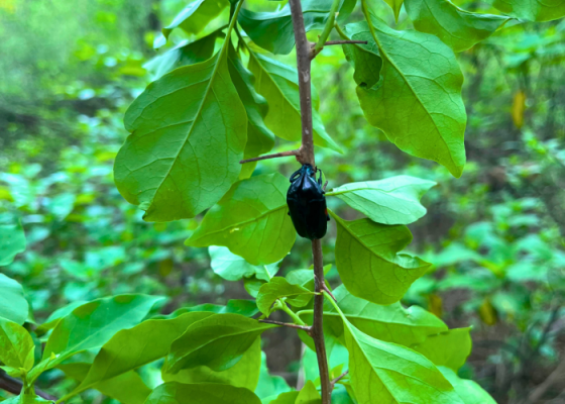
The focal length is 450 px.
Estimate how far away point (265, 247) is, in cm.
16.6
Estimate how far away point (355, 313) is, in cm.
17.7
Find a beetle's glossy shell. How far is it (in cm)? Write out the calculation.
Location: (307, 204)
Edge pixels: (302, 167), (313, 238)
Apparent span = √((313 − 302)² + (238 − 167)²) = 72 px
True span ≈ 2.5 cm
Depth = focal length × true span / apparent span = 450 × 2.5 / 72 = 15.6 cm
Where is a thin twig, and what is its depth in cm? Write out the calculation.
Location: (271, 156)
Edge pixels: (239, 162), (299, 152)
Apparent span = √((299 − 239)² + (162 − 152)²) = 61 px
True span ≈ 1.9 cm
Depth = focal length × true span / apparent span = 450 × 1.9 / 61 = 14.0 cm
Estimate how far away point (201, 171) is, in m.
0.14
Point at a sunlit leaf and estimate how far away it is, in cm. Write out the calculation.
Location: (416, 95)
Edge pixels: (373, 16), (456, 176)
Apparent span = √((456 − 373)² + (176 − 16)²) = 180 px
True span ≈ 5.8 cm
Depth = focal length × true span / apparent span = 450 × 5.8 / 180 = 14.5 cm
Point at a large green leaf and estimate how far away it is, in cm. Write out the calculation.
Location: (183, 141)
Edge pixels: (148, 220), (233, 20)
Apparent span = √((233 − 148)² + (220 − 20)²) = 217 px
True span ≈ 6.9 cm
Depth = focal length × true span / apparent span = 450 × 6.9 / 217 = 14.3 cm
